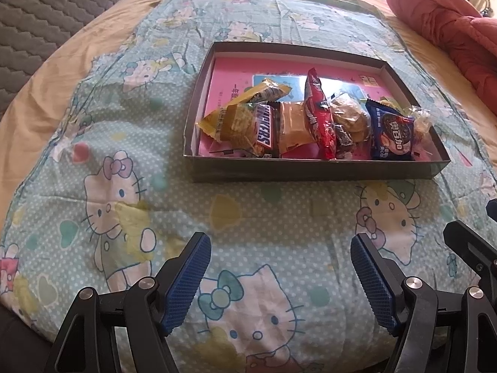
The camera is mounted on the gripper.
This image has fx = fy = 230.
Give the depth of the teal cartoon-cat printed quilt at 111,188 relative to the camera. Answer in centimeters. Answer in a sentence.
The teal cartoon-cat printed quilt at 111,188 appears at a camera distance of 17.0 centimeters.

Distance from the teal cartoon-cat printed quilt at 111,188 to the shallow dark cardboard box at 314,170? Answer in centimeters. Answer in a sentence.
From the shallow dark cardboard box at 314,170 to the teal cartoon-cat printed quilt at 111,188 it is 19.1 centimeters.

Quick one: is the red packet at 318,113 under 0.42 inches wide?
No

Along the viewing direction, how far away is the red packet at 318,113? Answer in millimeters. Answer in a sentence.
Along the camera's viewing axis, the red packet at 318,113 is 225 millimeters out.

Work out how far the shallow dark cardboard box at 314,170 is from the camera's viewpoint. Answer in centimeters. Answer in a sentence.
The camera is separated from the shallow dark cardboard box at 314,170 by 20.9 centimeters.

